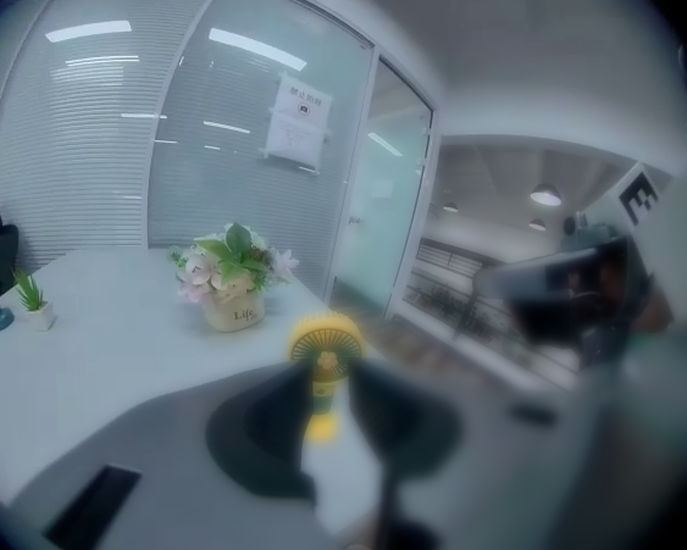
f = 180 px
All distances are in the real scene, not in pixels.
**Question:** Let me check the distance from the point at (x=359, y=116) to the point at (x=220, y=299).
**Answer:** 135 cm

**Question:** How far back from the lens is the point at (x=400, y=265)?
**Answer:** 195 cm

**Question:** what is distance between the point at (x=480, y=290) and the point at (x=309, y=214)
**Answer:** 104 cm

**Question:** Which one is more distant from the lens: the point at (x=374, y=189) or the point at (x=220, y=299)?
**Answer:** The point at (x=374, y=189)

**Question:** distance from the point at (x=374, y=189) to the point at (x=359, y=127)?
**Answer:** 112 cm

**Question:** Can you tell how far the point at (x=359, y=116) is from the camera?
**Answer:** 100 cm

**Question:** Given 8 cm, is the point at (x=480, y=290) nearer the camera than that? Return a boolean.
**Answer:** False

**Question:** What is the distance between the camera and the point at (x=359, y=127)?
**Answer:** 102 cm

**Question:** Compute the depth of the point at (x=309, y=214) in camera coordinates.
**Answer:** 105 cm

